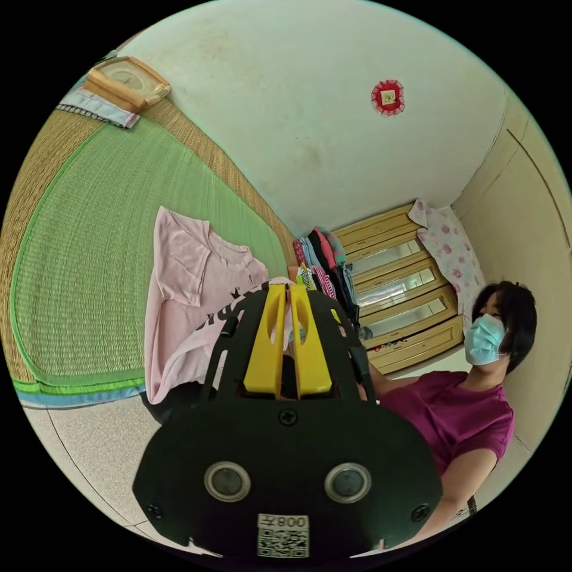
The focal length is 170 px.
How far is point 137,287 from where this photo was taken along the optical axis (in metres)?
0.31

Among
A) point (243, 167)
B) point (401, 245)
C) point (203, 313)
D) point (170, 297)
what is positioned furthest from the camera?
point (401, 245)

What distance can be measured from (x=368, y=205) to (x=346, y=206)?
41.3cm

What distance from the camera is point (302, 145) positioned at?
1.09 metres

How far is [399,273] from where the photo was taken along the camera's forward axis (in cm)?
222.2

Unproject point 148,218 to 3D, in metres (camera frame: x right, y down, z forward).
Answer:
(-0.417, -0.214, 0.371)

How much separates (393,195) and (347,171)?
3.645 feet

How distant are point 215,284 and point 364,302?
7.607 feet

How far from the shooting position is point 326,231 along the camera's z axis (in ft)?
6.73

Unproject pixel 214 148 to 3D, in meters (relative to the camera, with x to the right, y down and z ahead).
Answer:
(-0.506, -0.980, 0.844)

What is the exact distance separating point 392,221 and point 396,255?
1.919ft

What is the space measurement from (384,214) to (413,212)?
50.1cm

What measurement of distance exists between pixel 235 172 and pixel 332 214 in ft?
5.18

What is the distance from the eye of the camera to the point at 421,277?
209.5 cm

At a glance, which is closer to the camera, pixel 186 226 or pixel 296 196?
pixel 186 226

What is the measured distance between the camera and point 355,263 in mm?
2509

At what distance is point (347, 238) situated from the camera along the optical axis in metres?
2.55

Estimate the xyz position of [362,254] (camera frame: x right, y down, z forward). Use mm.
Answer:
(1156, -565, 2426)

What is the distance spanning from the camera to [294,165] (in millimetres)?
1294

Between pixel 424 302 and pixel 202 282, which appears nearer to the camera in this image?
pixel 202 282

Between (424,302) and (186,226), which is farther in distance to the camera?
(424,302)

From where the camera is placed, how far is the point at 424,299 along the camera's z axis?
203.9cm

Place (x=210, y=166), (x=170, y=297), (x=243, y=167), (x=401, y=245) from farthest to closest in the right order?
(x=401, y=245), (x=243, y=167), (x=210, y=166), (x=170, y=297)
